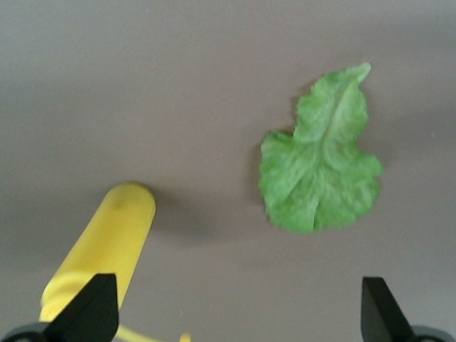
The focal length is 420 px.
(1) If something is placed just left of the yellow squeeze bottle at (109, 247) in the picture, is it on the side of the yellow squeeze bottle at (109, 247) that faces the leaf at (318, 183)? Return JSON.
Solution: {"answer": "no"}
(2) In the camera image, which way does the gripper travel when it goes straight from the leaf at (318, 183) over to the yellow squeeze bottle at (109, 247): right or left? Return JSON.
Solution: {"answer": "left"}
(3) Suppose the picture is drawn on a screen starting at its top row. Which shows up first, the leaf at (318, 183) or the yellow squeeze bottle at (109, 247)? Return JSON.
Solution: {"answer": "the leaf"}
